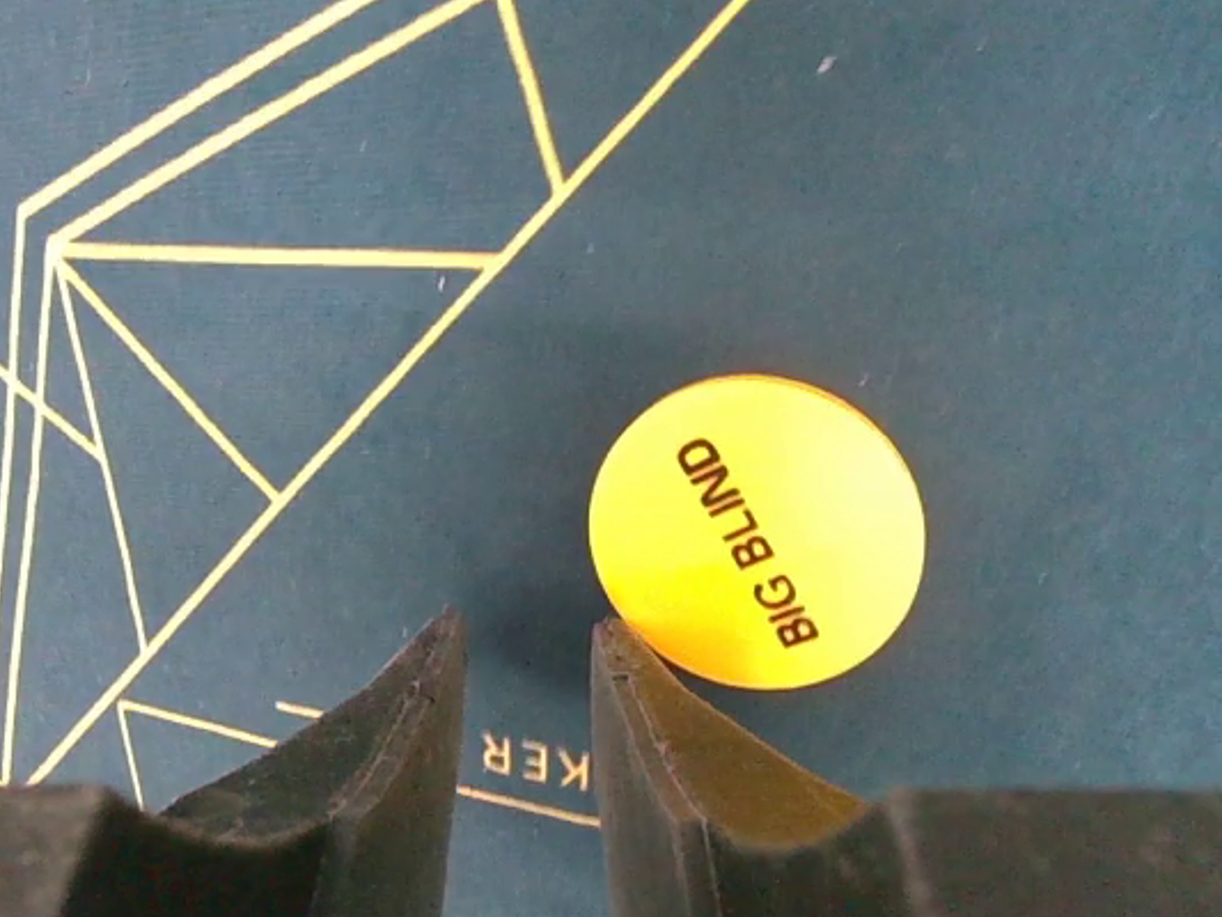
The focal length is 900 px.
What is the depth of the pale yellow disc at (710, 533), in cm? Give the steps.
Real size: about 4.7 cm
Edge pixels: (590, 533), (922, 533)
Apparent size = 922 - 590 = 332 px
Depth = focal length * real size / apparent size = 900 * 4.7 / 332 = 12.7 cm
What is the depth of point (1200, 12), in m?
0.095
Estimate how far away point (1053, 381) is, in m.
0.112
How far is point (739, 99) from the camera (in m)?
0.113
